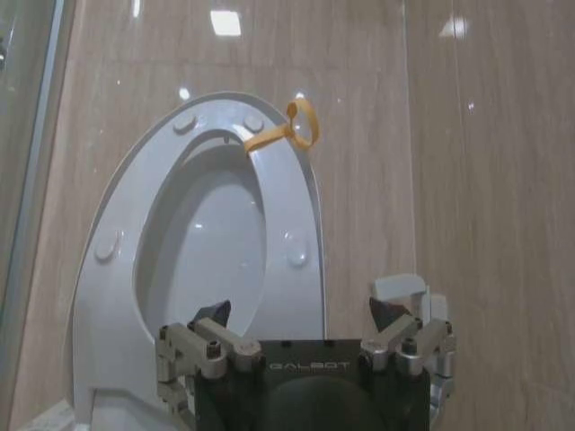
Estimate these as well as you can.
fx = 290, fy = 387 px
(1) Pixel (526, 85) and pixel (483, 149): which one is nearer to the camera?
[A] pixel (526, 85) [B] pixel (483, 149)
Solution: A
(2) How far does the camera sit from pixel (296, 334)?
[A] 150.8 cm [B] 75.5 cm [C] 37.8 cm [D] 301.1 cm
Solution: C
(3) Which is at a greater distance from the camera, pixel (147, 268) or pixel (479, 29)?
[A] pixel (147, 268) [B] pixel (479, 29)
Solution: B
(4) what depth is pixel (133, 339) at
[A] 40.2 cm [B] 66.7 cm [C] 24.2 cm
Solution: A
(5) Check whether the distance from the camera to pixel (216, 294) is below 27 cm.
[A] No [B] Yes
Solution: A
